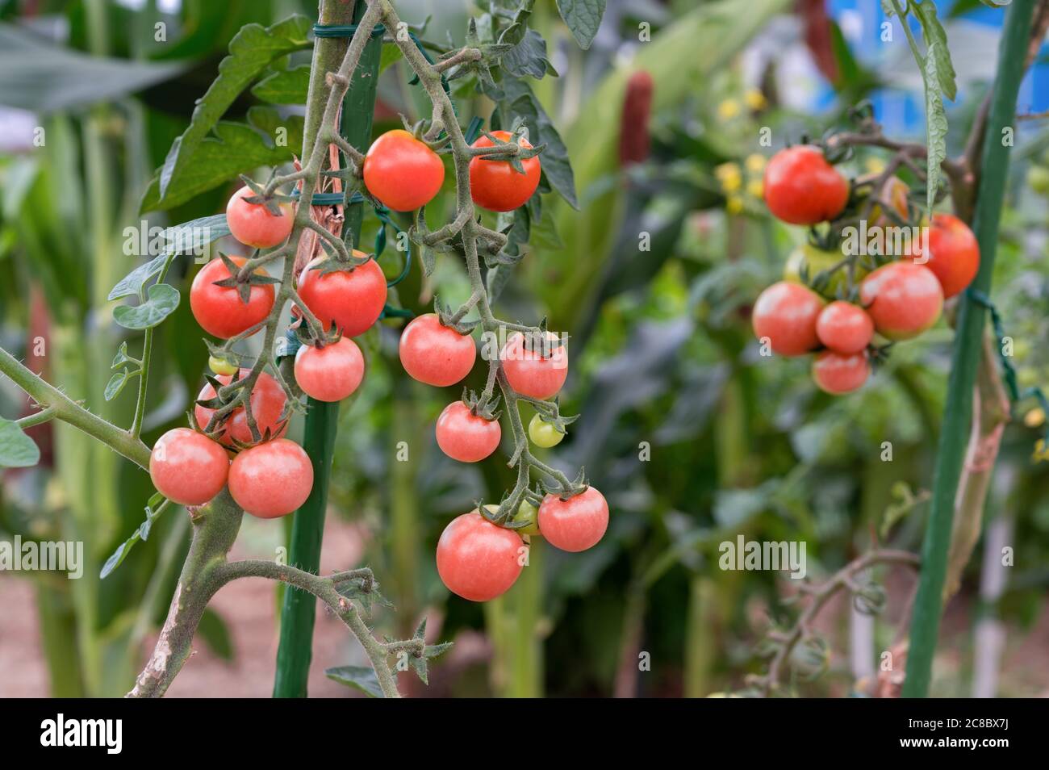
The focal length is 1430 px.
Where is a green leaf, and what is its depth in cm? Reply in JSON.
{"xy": [231, 86], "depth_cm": 57.4}
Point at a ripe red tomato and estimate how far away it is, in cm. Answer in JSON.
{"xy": [345, 295], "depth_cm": 48.4}
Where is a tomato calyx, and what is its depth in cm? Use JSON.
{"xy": [244, 278], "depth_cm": 47.3}
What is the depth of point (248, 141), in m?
0.591
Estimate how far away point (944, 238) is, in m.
0.695
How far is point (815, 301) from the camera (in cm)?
72.3
